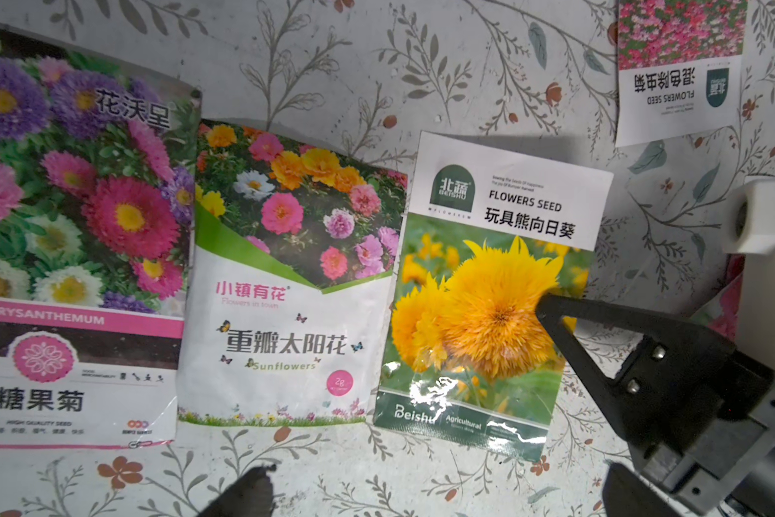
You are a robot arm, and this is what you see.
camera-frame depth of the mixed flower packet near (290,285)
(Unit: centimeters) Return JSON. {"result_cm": 18.5}
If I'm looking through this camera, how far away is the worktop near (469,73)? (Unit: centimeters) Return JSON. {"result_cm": 18.9}
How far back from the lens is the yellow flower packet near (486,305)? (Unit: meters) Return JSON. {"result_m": 0.204}
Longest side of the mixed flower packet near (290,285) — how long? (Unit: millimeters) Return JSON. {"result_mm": 148}
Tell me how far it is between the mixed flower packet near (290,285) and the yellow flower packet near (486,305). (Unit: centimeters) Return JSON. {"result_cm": 11.4}
